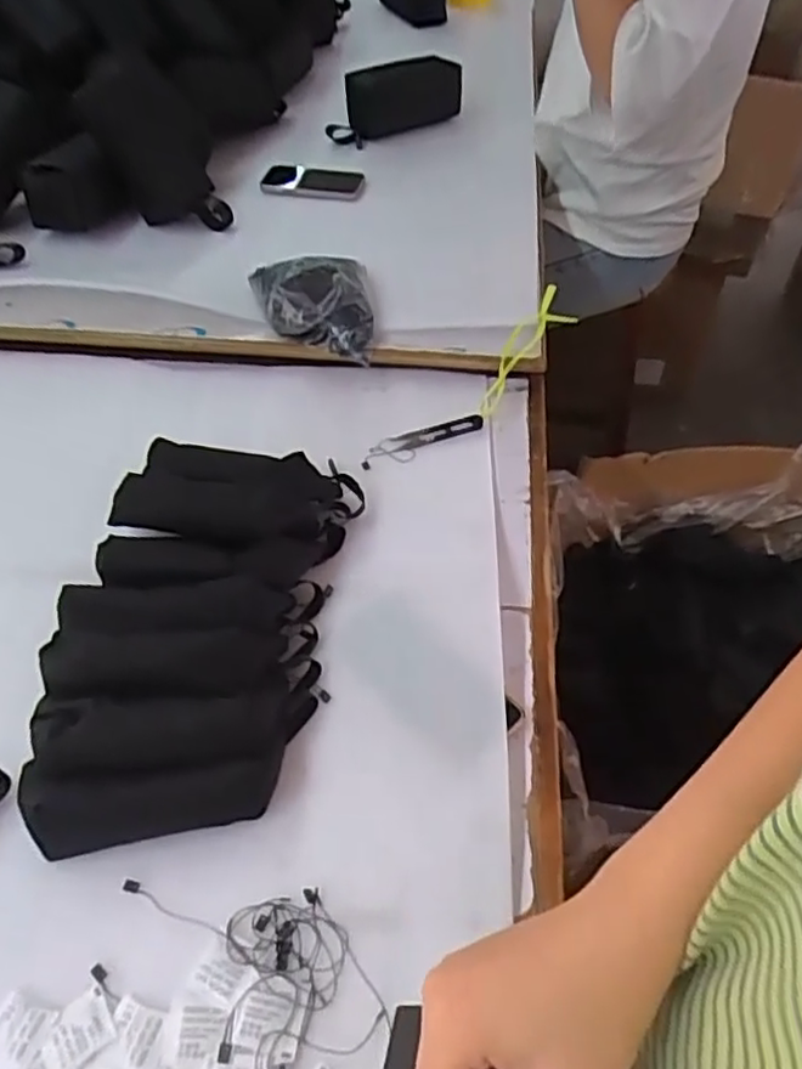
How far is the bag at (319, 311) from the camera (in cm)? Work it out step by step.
Opposite edges: (259, 307), (373, 307)
True span ≈ 13.2 cm
Span in pixels = 373 − 259 = 114 px
Focal length ≈ 780 px
Depth = focal length × true span ÷ span in pixels = 780 × 13.2 ÷ 114 = 90.3 cm
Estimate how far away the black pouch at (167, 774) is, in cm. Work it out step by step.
Opposite edges: (18, 784), (281, 767)
True span ≈ 19.5 cm
Span in pixels = √((281 − 18)² + (784 − 767)²) = 264 px
Depth = focal length × true span ÷ span in pixels = 780 × 19.5 ÷ 264 = 57.6 cm
